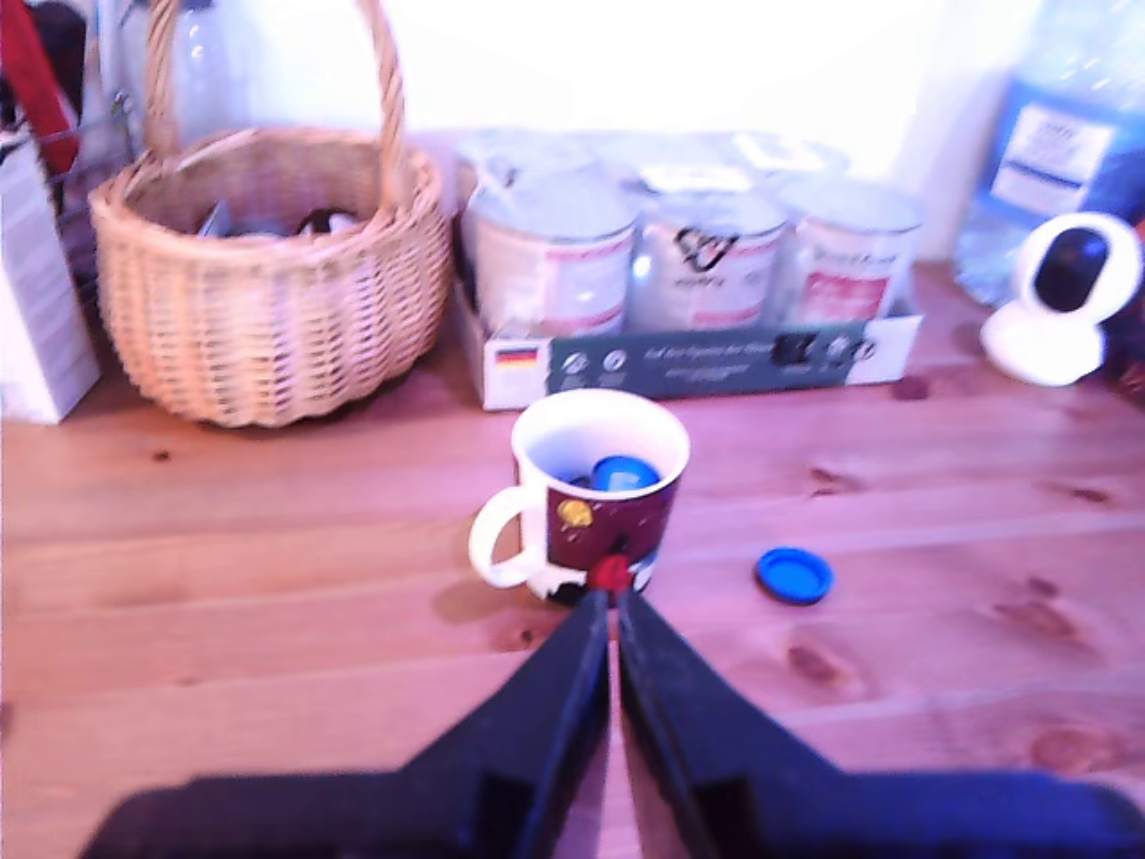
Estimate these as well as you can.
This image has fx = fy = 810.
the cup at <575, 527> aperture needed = 73 mm
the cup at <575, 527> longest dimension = 106 mm
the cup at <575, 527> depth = 356 mm
